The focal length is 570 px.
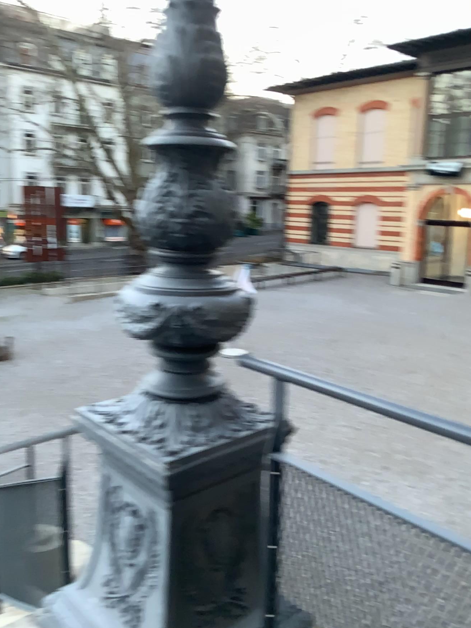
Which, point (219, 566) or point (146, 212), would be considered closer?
point (146, 212)

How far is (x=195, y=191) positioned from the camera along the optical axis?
148 centimetres

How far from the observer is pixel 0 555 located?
9.29ft

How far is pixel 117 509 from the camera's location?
166 cm

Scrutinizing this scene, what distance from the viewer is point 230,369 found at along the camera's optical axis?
1.61 metres

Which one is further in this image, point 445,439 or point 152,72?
point 152,72

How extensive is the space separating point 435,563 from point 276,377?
0.53m

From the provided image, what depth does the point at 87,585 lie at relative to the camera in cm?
176

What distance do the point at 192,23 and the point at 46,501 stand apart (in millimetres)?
2161

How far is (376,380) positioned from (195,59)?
0.92 metres

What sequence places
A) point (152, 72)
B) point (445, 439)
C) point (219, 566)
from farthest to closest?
point (219, 566) > point (152, 72) > point (445, 439)

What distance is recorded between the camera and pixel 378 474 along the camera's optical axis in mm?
1242

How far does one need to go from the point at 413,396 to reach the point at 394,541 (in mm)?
297

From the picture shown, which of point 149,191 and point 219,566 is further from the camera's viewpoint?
point 219,566

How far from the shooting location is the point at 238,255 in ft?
5.26

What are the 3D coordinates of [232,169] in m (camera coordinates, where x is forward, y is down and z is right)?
(1.50, -0.38, -0.01)

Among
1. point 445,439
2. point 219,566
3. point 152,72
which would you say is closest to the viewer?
point 445,439

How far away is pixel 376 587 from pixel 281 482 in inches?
12.6

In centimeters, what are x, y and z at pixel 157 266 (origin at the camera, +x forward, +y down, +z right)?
(154, -13, -21)

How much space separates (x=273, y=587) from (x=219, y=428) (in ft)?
1.39

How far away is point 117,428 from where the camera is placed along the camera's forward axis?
1570mm

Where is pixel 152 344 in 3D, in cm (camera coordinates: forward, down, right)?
(153, 8, -22)

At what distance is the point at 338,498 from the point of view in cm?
128
